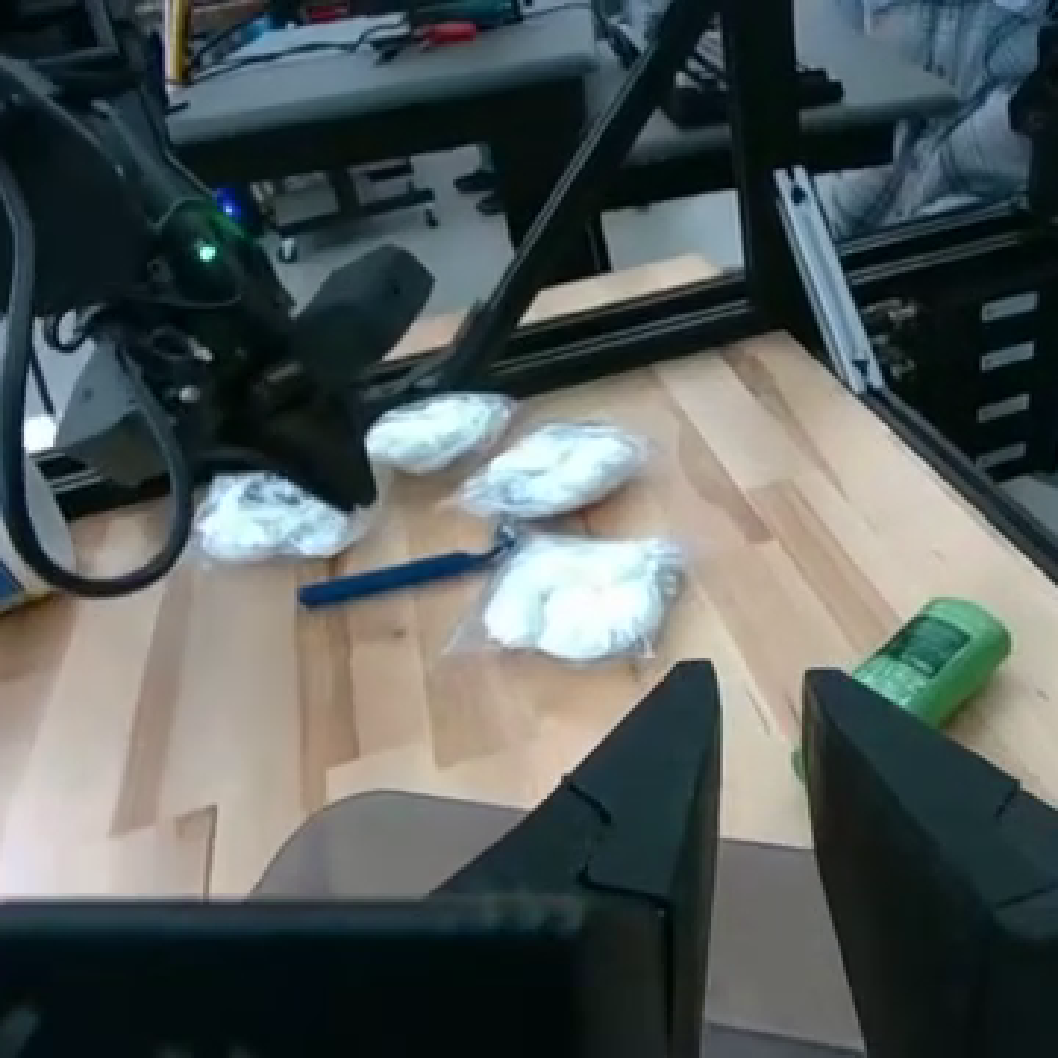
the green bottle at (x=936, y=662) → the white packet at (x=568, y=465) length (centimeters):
23.3
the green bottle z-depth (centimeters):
35.2
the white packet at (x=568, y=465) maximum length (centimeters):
9.6
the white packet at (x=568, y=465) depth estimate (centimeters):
50.7
